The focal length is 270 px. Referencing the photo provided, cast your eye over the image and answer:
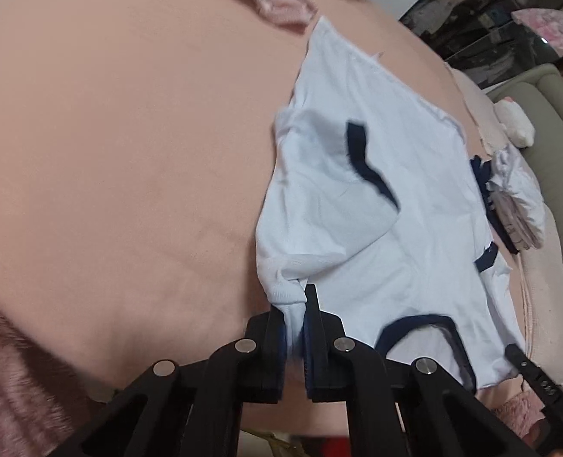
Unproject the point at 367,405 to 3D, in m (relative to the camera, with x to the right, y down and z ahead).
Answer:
(0.020, 0.042, 0.051)

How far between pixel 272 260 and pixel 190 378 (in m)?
0.077

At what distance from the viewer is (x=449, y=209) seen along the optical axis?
0.953ft

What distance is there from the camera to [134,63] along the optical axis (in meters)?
0.167

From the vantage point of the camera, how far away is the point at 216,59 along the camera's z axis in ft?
0.693

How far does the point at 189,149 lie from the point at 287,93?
0.126m

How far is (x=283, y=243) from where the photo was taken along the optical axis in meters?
0.148

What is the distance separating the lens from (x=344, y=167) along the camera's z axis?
0.203 m

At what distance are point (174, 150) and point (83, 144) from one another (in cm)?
6.4

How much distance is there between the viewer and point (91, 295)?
0.348 feet

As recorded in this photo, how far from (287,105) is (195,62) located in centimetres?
9.6

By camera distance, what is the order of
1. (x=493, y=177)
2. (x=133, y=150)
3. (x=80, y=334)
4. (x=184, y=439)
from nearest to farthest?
1. (x=184, y=439)
2. (x=80, y=334)
3. (x=133, y=150)
4. (x=493, y=177)

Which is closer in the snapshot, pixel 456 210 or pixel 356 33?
pixel 456 210

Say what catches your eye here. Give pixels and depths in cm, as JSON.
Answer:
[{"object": "pale blue T-shirt", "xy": [384, 249], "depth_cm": 19.5}, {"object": "pink bed", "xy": [104, 133], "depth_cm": 13.8}]

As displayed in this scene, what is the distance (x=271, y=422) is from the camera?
122mm

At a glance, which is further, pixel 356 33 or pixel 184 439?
pixel 356 33

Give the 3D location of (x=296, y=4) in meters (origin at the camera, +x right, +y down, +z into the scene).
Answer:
(0.018, -0.327, 0.285)

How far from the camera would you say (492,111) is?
835 millimetres
